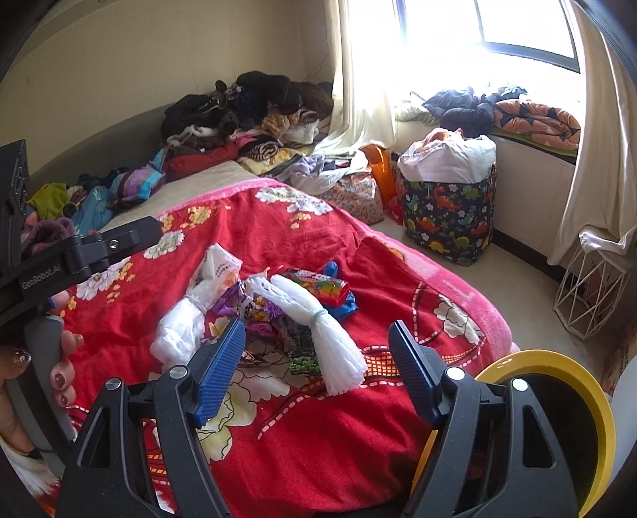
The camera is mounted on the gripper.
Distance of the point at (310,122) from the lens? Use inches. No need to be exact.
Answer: 60 in or so.
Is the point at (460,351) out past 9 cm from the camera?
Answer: yes
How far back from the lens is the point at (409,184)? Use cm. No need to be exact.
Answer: Around 110 cm.
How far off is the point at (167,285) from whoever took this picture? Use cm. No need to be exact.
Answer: The depth is 32 cm.
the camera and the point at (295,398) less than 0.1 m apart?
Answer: no
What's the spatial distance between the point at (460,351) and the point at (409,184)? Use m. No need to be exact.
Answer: It comes to 1.04 m.
